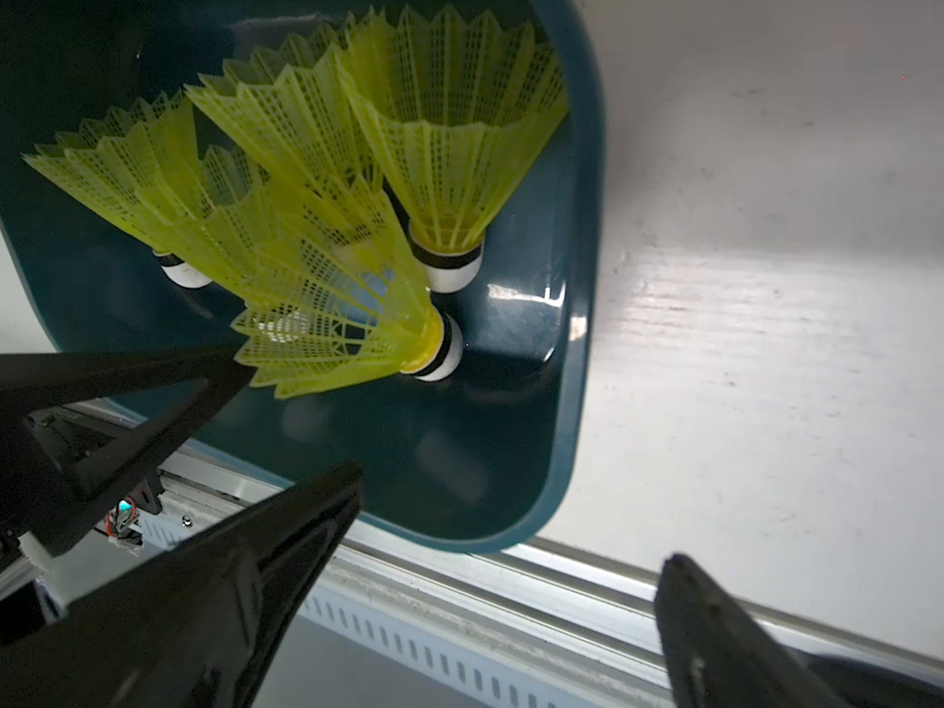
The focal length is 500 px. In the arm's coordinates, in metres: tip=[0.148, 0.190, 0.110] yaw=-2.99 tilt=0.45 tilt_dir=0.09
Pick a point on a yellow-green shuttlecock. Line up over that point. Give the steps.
Yellow-green shuttlecock: pixel (474, 132)
Where the gripper would land: (567, 336)
Offset right in the image ~ -0.017 m
Offset up in the image ~ 0.070 m
Image right, in the arm's axes = (cos(yaw), sin(yaw)) = (cos(-2.99), sin(-2.99)) = (-0.989, -0.151)
Image up, in the arm's axes = (-sin(yaw), cos(yaw)) = (0.151, -0.989)
Move = offset right * image right + offset up * image up = -0.017 * (-0.989, -0.151) + 0.070 * (0.151, -0.989) = (0.027, -0.067) m
New position = tip + move = (0.148, 0.190) + (0.027, -0.067) = (0.175, 0.123) m
Length of the move = sqrt(0.027**2 + (-0.067)**2) = 0.072 m
Lined up before moving (within 0.02 m)? 0.072 >= 0.02, so no
